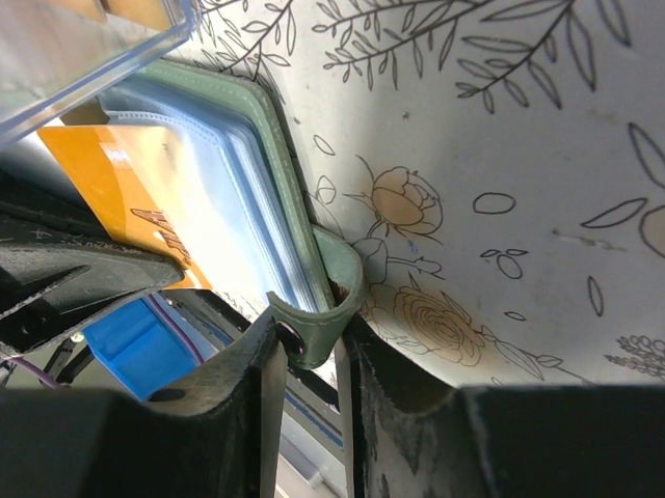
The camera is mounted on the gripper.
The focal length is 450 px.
The point at <547, 354> is how far from the camera? Answer in a sentence. Answer: The point at <547, 354> is at a depth of 3.6 in.
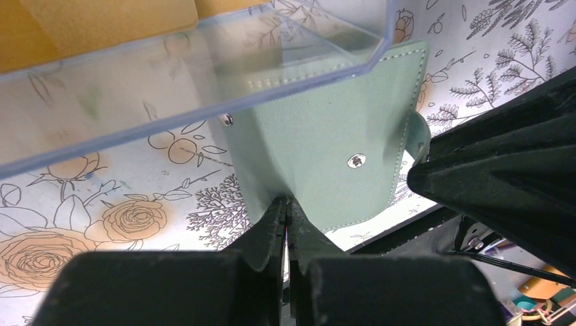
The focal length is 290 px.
The point at <468, 158> is how far from the camera? Answer in a sentence. Answer: The point at <468, 158> is at a depth of 4.2 in.
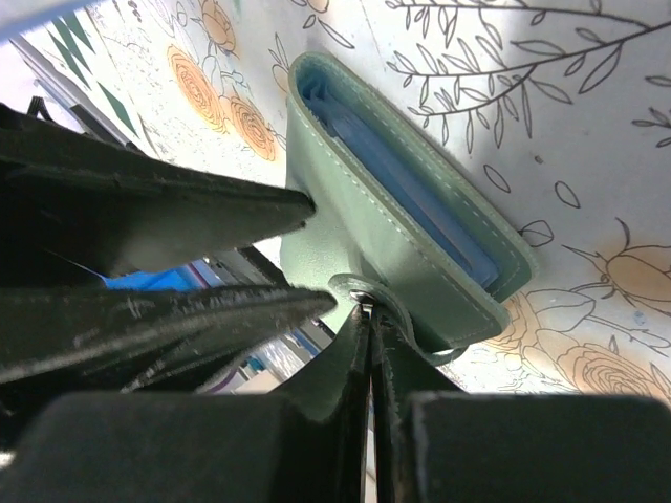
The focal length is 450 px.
The point at <53, 169> is how far from the camera? Answer in a sentence. Answer: The point at <53, 169> is at a depth of 4.4 in.
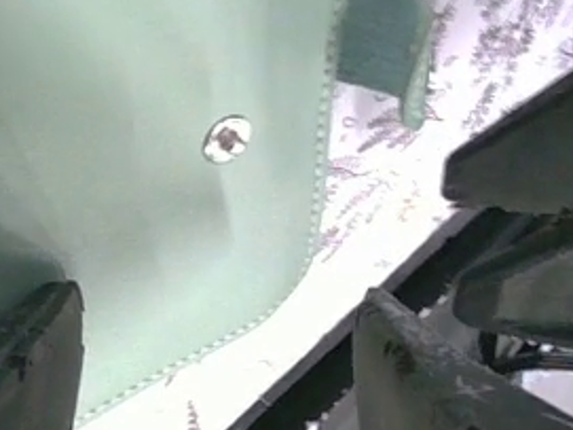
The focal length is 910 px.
The point at <20, 9> is how far from the camera? Answer in a sentence. Answer: The point at <20, 9> is at a depth of 4.5 in.
